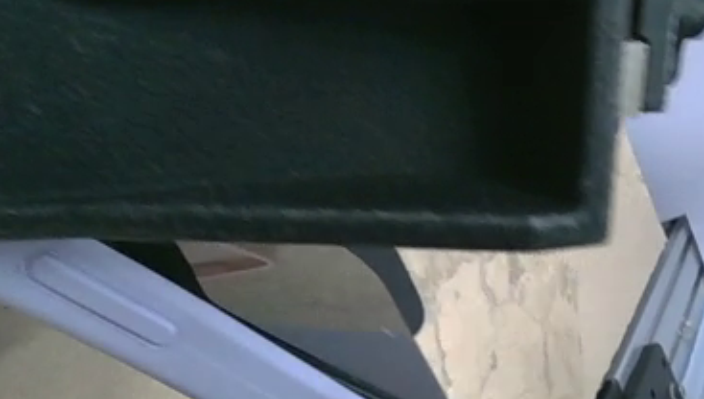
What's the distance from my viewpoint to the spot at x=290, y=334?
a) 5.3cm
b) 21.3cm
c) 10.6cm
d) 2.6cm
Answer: c
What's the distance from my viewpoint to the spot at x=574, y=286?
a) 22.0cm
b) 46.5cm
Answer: b
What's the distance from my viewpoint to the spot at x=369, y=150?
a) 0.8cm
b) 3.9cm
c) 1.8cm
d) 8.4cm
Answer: d
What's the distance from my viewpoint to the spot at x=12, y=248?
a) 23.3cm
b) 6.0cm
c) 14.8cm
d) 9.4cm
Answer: d
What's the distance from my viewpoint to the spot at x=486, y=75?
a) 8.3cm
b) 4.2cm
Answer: a
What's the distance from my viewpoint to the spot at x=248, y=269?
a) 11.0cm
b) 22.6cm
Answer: a
